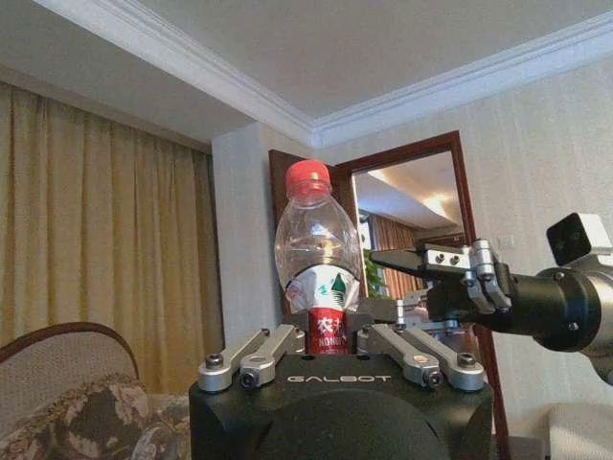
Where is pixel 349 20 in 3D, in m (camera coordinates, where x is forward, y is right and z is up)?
(1.974, 0.215, 1.129)

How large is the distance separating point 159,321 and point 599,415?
2.496 meters

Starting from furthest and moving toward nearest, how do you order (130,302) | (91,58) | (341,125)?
(341,125) > (130,302) > (91,58)

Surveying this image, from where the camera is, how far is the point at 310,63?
2.311m

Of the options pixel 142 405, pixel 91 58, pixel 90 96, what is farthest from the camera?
pixel 90 96

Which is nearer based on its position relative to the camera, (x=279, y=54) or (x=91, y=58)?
(x=91, y=58)

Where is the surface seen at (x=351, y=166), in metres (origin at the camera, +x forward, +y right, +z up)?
(2.858, 0.330, 0.520)

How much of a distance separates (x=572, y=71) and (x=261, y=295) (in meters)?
2.267

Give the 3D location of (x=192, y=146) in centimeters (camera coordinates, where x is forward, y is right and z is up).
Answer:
(293.8, -90.1, 69.4)

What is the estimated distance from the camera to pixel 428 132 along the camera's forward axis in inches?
103.08

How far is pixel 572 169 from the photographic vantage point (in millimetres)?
2147

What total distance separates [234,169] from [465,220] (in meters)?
1.553

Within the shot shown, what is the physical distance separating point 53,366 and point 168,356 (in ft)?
3.671

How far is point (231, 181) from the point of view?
99.74 inches

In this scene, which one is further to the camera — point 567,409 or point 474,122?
point 474,122

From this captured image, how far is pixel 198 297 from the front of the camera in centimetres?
279.3

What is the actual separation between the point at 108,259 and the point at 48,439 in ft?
4.214

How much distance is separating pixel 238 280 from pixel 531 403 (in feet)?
6.103

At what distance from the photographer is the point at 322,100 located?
277.1cm

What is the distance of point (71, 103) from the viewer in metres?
2.182

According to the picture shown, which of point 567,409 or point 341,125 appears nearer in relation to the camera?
point 567,409

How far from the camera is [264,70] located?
2.336 meters

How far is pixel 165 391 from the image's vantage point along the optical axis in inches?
95.14
